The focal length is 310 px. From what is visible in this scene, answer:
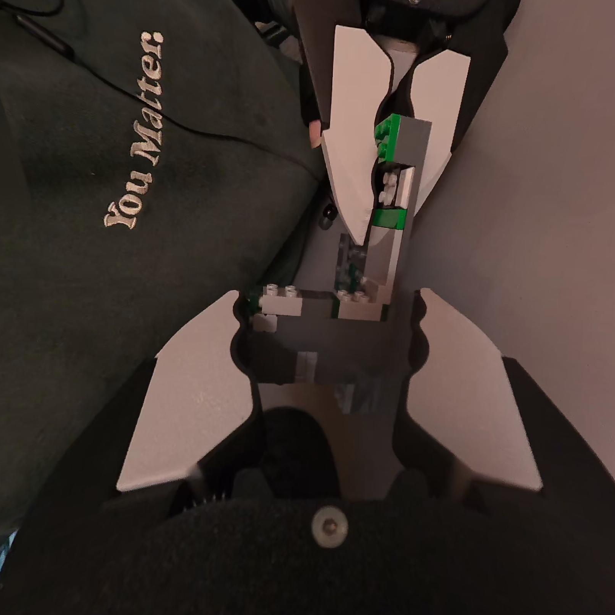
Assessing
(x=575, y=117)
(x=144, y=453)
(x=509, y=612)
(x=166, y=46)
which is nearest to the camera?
(x=509, y=612)

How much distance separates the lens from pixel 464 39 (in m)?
0.14

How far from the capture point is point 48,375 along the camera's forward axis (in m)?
0.16

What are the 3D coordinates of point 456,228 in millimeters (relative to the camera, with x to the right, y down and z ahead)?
(100, -53, 198)

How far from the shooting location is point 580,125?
16.3 centimetres

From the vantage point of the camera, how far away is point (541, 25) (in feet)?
0.63

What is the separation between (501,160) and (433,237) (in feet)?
0.20

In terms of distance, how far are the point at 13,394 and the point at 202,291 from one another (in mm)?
103

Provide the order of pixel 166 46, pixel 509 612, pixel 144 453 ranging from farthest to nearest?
pixel 166 46
pixel 144 453
pixel 509 612

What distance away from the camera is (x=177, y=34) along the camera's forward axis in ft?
0.70

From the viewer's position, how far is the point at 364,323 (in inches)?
5.21

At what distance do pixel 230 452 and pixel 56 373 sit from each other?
14.4 cm

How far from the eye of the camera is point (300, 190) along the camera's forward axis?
25.5 centimetres

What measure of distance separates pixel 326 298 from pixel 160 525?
9.3 centimetres

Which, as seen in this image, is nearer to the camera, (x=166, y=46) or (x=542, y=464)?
(x=542, y=464)

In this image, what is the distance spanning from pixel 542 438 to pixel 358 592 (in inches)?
1.98

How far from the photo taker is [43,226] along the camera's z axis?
0.17 m

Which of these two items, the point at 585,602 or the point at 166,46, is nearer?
the point at 585,602

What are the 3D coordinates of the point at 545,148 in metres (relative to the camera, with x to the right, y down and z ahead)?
(0.142, -0.094, 0.172)

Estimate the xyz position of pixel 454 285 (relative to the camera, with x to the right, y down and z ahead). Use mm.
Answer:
(95, -14, 189)

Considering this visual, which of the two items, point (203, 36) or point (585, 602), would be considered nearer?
point (585, 602)

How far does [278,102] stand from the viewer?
0.825ft
